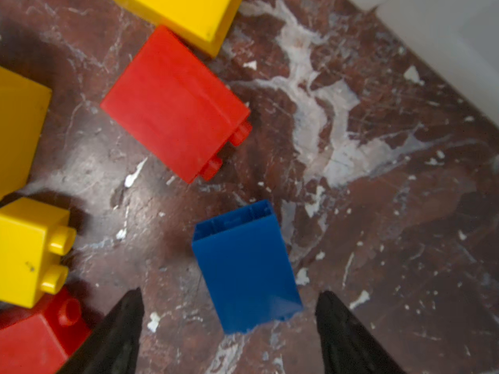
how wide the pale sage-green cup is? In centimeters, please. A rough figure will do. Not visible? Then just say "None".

None

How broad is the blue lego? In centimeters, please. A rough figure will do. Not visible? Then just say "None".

3

